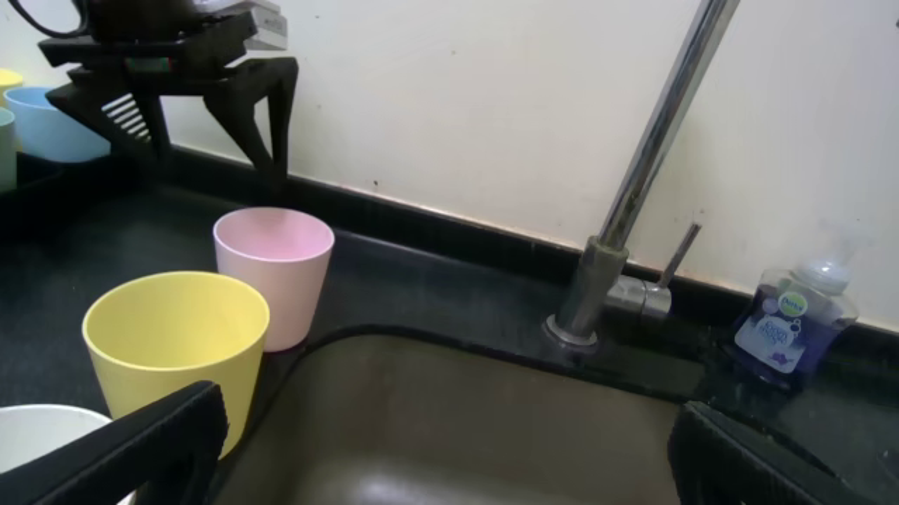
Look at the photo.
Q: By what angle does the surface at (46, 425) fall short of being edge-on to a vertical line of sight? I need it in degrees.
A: 37
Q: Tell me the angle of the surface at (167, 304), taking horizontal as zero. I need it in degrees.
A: 70
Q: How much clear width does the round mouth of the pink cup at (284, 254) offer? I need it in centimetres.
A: 6.6
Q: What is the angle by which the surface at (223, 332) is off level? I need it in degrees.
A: 77
